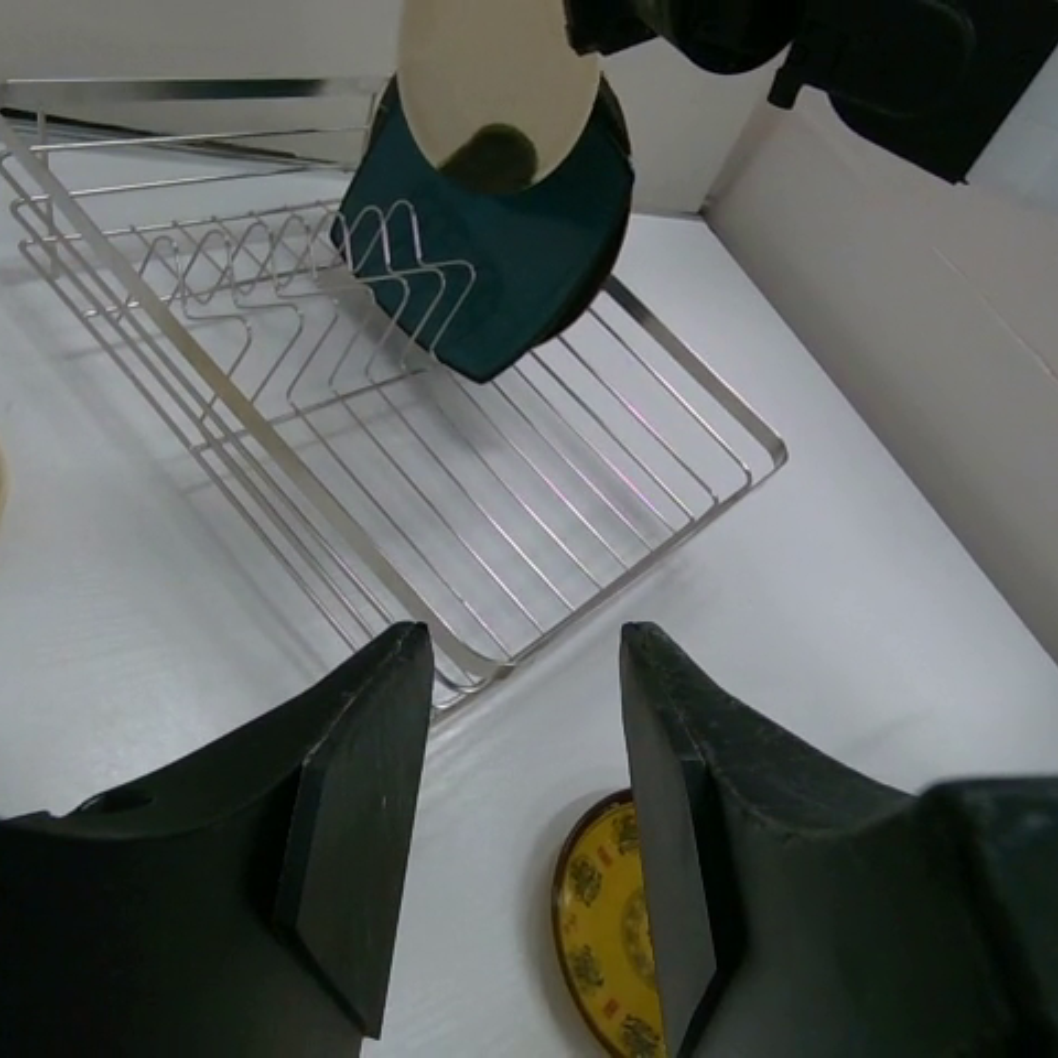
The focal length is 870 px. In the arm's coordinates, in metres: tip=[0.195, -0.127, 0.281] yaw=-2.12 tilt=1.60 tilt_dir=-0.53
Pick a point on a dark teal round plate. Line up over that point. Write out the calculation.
Dark teal round plate: pixel (516, 276)
Going straight down, the gripper lands at: (237, 1002)
Offset right in the picture ≈ 0.060 m
Offset up in the picture ≈ 0.402 m
Picture right, in the arm's axes = (cos(yaw), sin(yaw)) = (cos(-2.12), sin(-2.12)) = (-0.522, -0.853)
Picture up, in the arm's axes = (-sin(yaw), cos(yaw)) = (0.853, -0.522)
Move = offset right × picture right + offset up × picture up = 0.060 × (-0.522, -0.853) + 0.402 × (0.853, -0.522) = (0.312, -0.261) m
Target = tip + move = (0.195, -0.127) + (0.312, -0.261) = (0.507, -0.388) m
Length of the move = √(0.312² + (-0.261)²) = 0.407 m
Lined up to begin with (within 0.02 m)? 0.407 ≥ 0.02, so no
